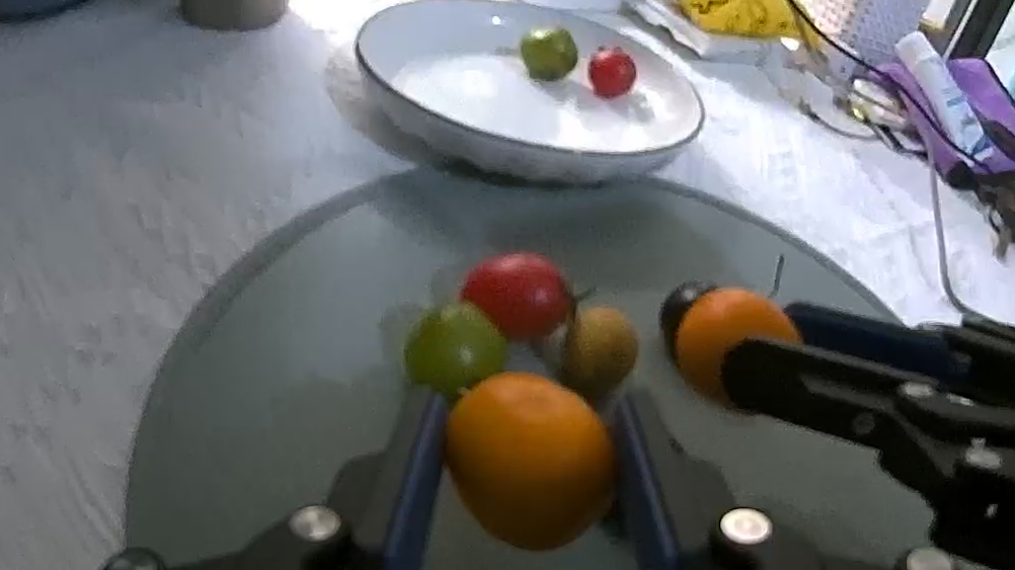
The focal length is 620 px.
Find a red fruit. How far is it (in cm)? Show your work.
Pixel: (520, 292)
Endpoints: (483, 261), (561, 326)
Span in pixels = √((561 - 483)² + (326 - 261)²) = 102 px
Real span ≈ 3.1 cm
Distance = focal length × real span / span in pixels = 620 × 3.1 / 102 = 18.8 cm
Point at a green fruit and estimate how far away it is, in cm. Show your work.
Pixel: (452, 350)
Endpoints: (406, 376), (493, 323)
Span in pixels = √((493 - 406)² + (376 - 323)²) = 102 px
Real span ≈ 2.8 cm
Distance = focal length × real span / span in pixels = 620 × 2.8 / 102 = 17.0 cm
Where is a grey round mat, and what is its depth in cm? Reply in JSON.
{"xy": [285, 413], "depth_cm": 16.2}
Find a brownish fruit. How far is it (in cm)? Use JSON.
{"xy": [601, 350], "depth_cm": 18.4}
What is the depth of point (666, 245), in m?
0.261
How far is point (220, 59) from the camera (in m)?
0.293
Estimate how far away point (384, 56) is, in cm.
29.4
